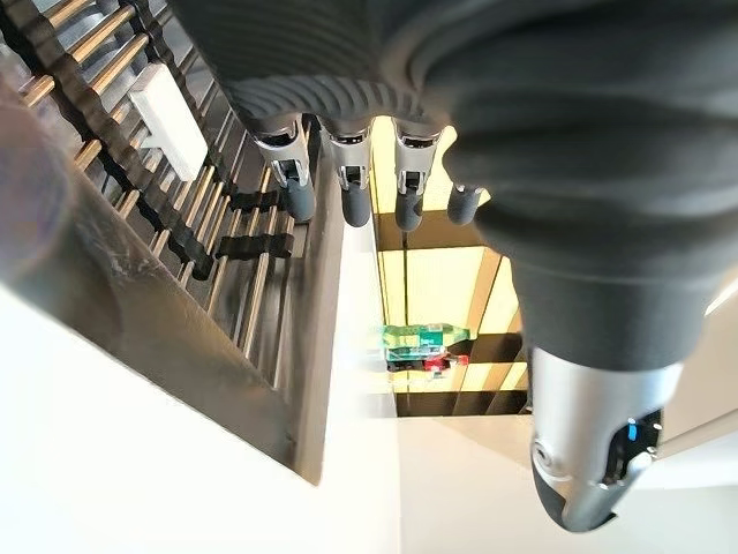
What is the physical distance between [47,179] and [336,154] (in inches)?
3.71

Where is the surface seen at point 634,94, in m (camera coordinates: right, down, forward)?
(0.031, -0.025, 0.044)

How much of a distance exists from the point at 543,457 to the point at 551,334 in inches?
1.58

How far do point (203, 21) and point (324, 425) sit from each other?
21.5 cm

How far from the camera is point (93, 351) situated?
2.89 inches

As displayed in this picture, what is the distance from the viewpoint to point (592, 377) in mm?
69

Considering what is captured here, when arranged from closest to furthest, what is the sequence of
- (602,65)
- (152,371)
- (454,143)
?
1. (602,65)
2. (454,143)
3. (152,371)

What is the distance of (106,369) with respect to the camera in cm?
7.6

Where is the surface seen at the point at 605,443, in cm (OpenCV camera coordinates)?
(4.9, 3.1, 7.8)

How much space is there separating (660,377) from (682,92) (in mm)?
48

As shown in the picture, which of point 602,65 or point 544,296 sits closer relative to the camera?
point 602,65

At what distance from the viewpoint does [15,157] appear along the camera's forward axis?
75 millimetres

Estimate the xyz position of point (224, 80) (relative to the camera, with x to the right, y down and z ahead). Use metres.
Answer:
(-0.035, -0.049, 0.082)

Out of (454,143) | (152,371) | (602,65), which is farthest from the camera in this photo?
(152,371)

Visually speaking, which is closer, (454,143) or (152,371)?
(454,143)

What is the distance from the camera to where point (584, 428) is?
0.078 m

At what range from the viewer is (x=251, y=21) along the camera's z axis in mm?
64

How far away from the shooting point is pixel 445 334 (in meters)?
0.910

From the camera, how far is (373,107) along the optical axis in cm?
8.5

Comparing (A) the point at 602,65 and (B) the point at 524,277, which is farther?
(B) the point at 524,277

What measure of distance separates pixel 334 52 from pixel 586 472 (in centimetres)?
10.4

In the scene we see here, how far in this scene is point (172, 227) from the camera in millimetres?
258

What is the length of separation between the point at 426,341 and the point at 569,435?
32.77 inches
